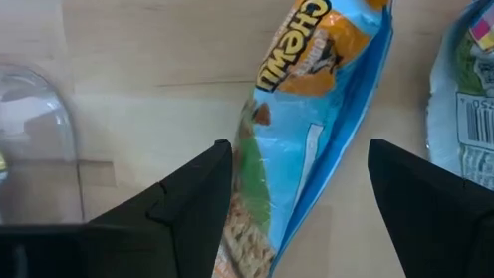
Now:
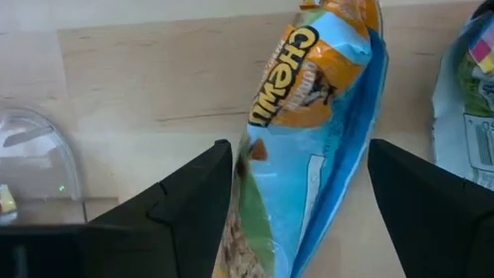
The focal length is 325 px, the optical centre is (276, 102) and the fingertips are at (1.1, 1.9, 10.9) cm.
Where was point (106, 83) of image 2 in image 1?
[107, 44]
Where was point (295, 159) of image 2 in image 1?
[296, 126]
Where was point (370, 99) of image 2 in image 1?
[372, 71]
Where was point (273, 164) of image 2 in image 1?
[275, 129]
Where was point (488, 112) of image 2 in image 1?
[480, 90]
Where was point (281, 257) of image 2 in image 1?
[276, 219]
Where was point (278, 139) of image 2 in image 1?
[282, 104]
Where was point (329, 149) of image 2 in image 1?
[328, 119]
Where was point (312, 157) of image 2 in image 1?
[311, 126]
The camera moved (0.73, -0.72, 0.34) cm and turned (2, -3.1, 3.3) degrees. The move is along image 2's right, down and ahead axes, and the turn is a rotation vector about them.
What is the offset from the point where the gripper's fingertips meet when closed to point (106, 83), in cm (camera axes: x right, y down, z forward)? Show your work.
Same point in image 1: (107, 44)
Lens distortion: small
With the camera's turn undone = (107, 44) rotated by (-2, 3.1, -3.3) degrees = (127, 66)
Shift in x = 127 - 106 = 21 px
Pixels from centre = 127 - 276 = -149 px
Depth = (focal length × move right - pixels from centre × move ahead) / shift = (325 × 0.73 - (-149) × 0.34) / 21 = (237.25 - (-50.66)) / 21 = 287.91 / 21 = 13.7 cm
Right of the camera = (x - centre x) × depth / focal length = (106 - 276) × 13.7 / 325 = -7.2 cm
Down from the camera = (y - centre y) × depth / focal length = (83 - 102) × 13.7 / 325 = -0.8 cm
Offset = (right, down, depth) - fingertips = (-7.2, -0.8, 13.7) - (1.1, 1.9, 10.9) = (-8.3, -2.7, 2.8) cm
Is that point where the fingertips would close? no
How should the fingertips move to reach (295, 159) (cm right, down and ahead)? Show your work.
Same point in image 1: (296, 126)
Lens distortion: small
With the camera's turn undone = (296, 126) rotated by (-2, 3.1, -3.3) degrees = (316, 136)
Shift in y = 136 - 159 = -23 px
Pixels from centre = 136 - 102 = 34 px
Depth = (focal length × move down - pixels from centre × move ahead) / shift = (325 × (-0.72) - 34 × 0.34) / (-23) = (-234 - 11.56) / (-23) = -245.56 / (-23) = 10.7 cm
Right of the camera = (x - centre x) × depth / focal length = (295 - 276) × 10.7 / 325 = 0.6 cm
Down from the camera = (y - centre y) × depth / focal length = (159 - 102) × 10.7 / 325 = 1.9 cm
Offset = (right, down, depth) - fingertips = (0.6, 1.9, 10.7) - (1.1, 1.9, 10.9) = (-0.5, 0.0, -0.2) cm
Is that point where the fingertips would close? yes
